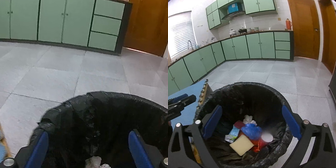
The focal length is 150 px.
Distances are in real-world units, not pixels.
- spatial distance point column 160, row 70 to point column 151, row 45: 0.70 m
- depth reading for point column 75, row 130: 0.28 m
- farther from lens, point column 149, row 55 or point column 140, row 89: Point column 149, row 55
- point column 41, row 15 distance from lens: 1.80 m
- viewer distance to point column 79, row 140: 0.30 m
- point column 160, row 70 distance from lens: 1.86 m
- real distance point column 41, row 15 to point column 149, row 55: 1.79 m
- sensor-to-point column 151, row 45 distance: 2.36 m
